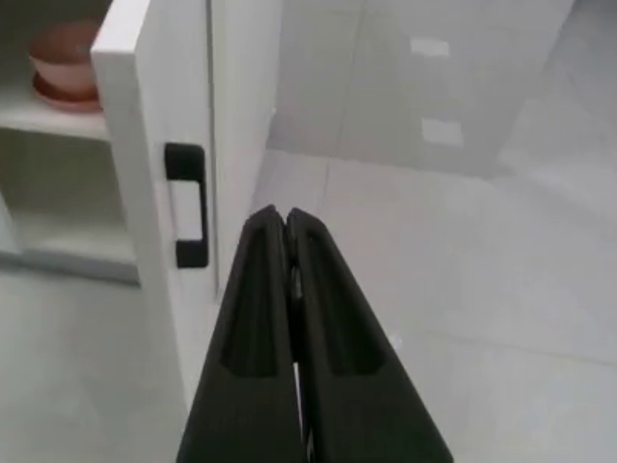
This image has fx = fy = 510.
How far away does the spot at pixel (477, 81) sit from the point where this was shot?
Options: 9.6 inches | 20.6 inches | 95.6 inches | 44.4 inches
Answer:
44.4 inches
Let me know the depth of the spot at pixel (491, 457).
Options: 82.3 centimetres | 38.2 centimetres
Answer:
82.3 centimetres
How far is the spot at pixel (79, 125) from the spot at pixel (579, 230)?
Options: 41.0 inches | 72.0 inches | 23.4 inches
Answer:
41.0 inches
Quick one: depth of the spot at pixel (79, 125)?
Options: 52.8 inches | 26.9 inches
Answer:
26.9 inches
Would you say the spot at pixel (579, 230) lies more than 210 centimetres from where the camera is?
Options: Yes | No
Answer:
No
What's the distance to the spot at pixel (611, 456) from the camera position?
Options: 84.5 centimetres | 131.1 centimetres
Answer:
84.5 centimetres
